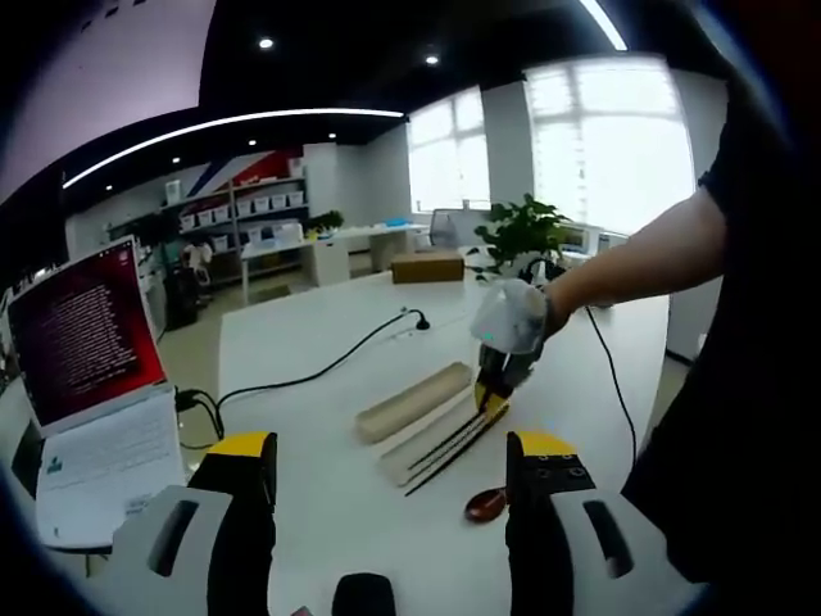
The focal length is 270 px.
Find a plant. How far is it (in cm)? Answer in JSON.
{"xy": [526, 230], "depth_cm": 101.3}
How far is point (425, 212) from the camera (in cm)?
417.0
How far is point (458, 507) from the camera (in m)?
0.265
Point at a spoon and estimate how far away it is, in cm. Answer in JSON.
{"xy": [489, 503], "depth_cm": 24.9}
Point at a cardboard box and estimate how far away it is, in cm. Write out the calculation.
Position in the image: (417, 266)
Edge pixels: (391, 269), (463, 265)
Size in pixels = √((463 - 391)² + (269 - 265)²) = 72 px
Physical size ≈ 29.7 cm
Distance = focal length × physical size / size in pixels = 270 × 29.7 / 72 = 111.4 cm
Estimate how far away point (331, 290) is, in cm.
110.0
